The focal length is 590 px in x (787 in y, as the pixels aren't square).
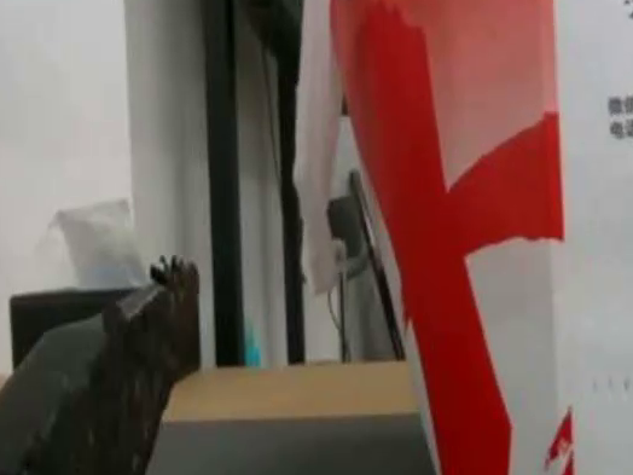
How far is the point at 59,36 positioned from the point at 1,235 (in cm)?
23.8

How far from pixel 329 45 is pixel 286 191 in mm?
1220

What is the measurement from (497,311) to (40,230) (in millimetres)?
868

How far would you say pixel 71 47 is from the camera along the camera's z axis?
92.4 cm

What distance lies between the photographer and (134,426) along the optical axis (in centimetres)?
10.1

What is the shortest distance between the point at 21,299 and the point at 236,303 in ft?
1.071

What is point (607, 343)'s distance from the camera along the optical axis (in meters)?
0.179

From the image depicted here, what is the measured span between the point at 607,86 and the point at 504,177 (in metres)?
0.040

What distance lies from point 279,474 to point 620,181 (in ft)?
1.088

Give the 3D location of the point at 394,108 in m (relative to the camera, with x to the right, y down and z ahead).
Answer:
(0.034, -0.041, 0.249)

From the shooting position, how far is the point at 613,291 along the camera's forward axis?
0.179 m

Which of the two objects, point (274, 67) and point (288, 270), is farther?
point (288, 270)

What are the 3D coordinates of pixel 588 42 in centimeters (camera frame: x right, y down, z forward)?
(9.1, -4.9, 18.9)

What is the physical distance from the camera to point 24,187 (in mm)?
936

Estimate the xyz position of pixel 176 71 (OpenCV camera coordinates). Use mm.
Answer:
(-233, -210, 1052)

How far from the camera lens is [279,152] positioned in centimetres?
140.5

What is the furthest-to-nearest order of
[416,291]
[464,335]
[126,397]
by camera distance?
[416,291] → [464,335] → [126,397]

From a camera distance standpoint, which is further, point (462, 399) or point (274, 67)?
point (274, 67)

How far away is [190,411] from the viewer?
0.647m

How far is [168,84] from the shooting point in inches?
40.31

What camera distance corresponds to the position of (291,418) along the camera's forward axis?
0.582m

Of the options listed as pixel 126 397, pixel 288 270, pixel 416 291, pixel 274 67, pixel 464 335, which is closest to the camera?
pixel 126 397

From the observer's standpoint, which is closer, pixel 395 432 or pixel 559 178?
pixel 559 178
